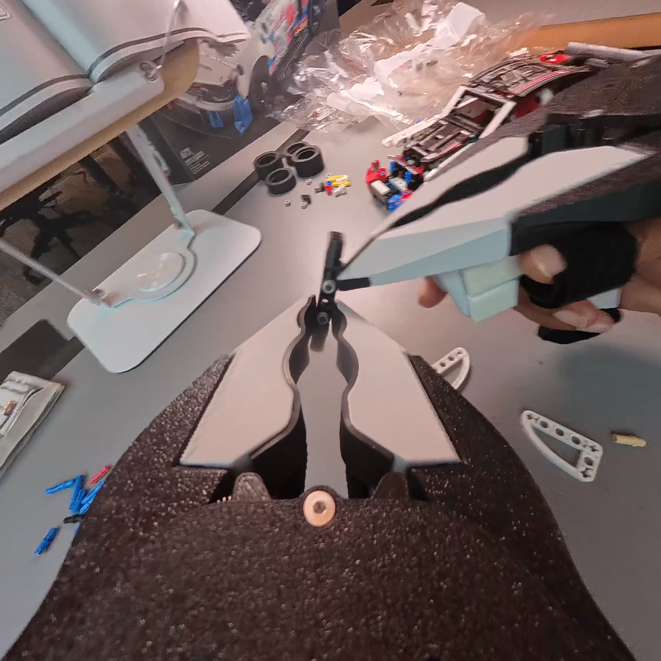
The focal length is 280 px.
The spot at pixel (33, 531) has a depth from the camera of 21 centimetres.
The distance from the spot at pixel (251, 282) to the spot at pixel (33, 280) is 238 centimetres.
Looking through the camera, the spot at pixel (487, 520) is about 5 centimetres away.
